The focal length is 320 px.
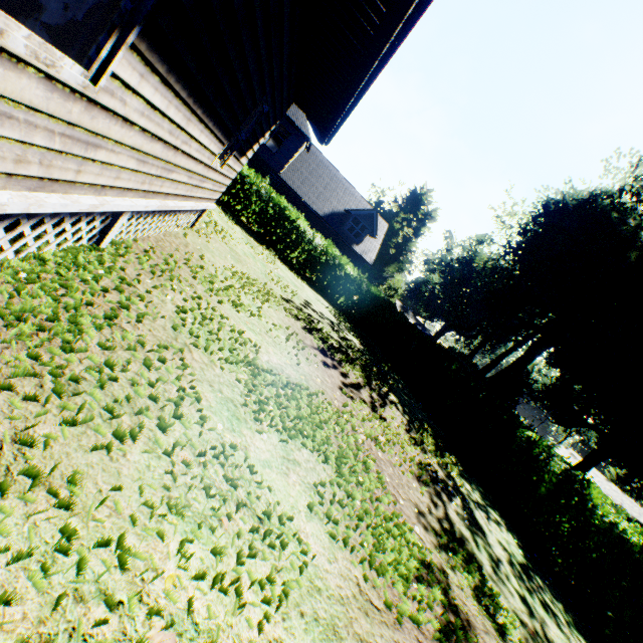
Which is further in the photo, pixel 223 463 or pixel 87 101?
pixel 223 463

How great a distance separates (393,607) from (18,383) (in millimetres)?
3651

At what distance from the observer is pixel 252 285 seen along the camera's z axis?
9.01 m

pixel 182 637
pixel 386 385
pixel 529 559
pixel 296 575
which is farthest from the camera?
pixel 386 385

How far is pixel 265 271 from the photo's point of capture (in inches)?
467

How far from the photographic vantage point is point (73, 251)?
388cm

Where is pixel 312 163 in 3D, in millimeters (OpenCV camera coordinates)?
(-747, -13850, 28141)

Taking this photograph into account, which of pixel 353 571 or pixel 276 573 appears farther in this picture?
pixel 353 571

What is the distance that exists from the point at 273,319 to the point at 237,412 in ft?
13.5

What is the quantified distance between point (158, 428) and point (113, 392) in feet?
1.75

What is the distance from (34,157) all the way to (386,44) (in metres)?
3.56

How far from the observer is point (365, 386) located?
904 cm

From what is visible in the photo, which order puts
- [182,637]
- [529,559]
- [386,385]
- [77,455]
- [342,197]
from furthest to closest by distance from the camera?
[342,197] > [386,385] > [529,559] > [77,455] > [182,637]

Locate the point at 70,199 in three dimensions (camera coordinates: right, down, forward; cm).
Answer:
(-224, -109, 287)

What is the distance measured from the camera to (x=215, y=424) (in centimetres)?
343

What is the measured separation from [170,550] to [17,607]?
810 mm

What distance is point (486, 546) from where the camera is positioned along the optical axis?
20.0 feet

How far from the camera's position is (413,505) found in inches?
210

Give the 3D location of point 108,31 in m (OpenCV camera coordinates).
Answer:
(-1.42, -1.92, 2.13)

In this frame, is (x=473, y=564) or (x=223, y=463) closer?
(x=223, y=463)

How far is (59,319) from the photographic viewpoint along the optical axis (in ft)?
9.59

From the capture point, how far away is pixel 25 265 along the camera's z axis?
309cm

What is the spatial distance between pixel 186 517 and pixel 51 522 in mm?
854
